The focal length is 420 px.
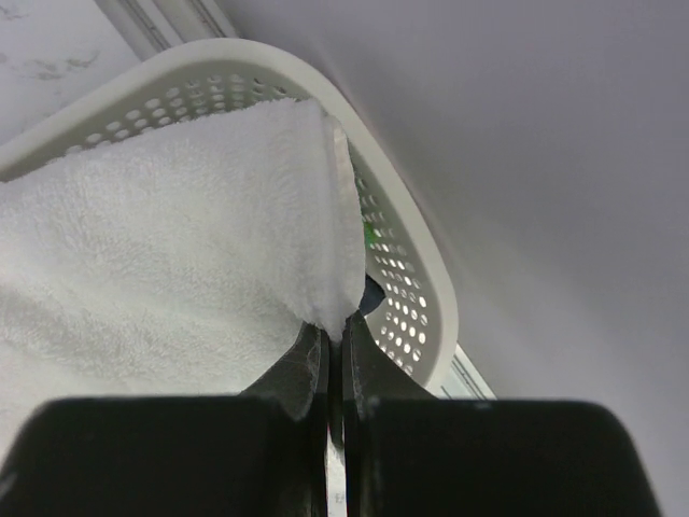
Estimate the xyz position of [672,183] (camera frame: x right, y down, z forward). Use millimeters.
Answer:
(72, -16, 90)

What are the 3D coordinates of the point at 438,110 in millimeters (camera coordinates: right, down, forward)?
(35, -54, 152)

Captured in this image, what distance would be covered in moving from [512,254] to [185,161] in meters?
0.136

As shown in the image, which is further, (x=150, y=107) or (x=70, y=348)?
(x=150, y=107)

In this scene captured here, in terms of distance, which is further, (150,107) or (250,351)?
(150,107)

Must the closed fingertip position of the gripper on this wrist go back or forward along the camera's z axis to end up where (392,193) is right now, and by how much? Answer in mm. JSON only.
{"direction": "forward", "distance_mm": 78}

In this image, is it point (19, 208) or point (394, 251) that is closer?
point (19, 208)

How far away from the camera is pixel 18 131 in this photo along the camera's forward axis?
270mm

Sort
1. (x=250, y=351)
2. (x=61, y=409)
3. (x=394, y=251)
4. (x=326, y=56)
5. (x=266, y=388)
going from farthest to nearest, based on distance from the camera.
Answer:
(x=394, y=251) > (x=326, y=56) > (x=250, y=351) > (x=266, y=388) > (x=61, y=409)

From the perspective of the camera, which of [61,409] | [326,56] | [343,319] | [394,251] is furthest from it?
[394,251]

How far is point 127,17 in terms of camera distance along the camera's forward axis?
0.272 meters

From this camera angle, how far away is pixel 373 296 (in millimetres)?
279

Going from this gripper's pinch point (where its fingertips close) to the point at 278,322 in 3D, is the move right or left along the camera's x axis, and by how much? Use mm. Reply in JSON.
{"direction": "left", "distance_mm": 22}

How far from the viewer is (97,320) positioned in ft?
0.571

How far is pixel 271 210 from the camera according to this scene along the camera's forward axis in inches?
5.91

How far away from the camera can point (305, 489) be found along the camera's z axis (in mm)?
59

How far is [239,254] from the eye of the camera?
6.24 inches

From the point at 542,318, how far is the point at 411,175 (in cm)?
9.1

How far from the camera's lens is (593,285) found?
13.8 centimetres

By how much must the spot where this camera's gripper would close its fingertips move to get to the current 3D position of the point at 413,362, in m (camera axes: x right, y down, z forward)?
(0.047, 0.044, 0.114)

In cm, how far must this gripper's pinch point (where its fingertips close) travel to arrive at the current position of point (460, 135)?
7.9

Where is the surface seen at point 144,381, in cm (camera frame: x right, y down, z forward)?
(-8.1, 5.0, 17.2)

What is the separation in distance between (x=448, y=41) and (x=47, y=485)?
0.134 metres

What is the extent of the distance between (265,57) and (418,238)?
0.123m

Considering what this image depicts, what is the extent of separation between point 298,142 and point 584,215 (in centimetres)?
9.5

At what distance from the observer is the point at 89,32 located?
0.268m

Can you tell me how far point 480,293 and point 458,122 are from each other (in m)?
0.114
